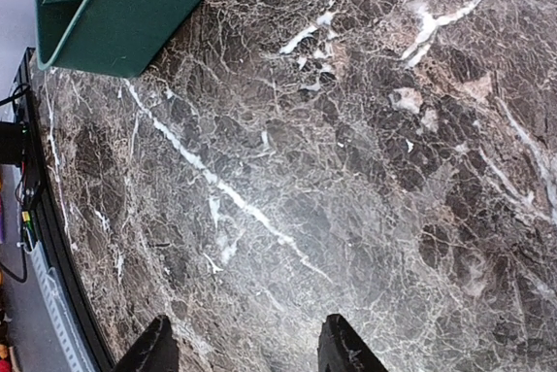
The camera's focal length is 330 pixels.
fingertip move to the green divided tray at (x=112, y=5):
Left by 89 millimeters; up by 111 millimeters; forward by 154 millimeters.
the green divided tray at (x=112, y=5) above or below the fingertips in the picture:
Above.
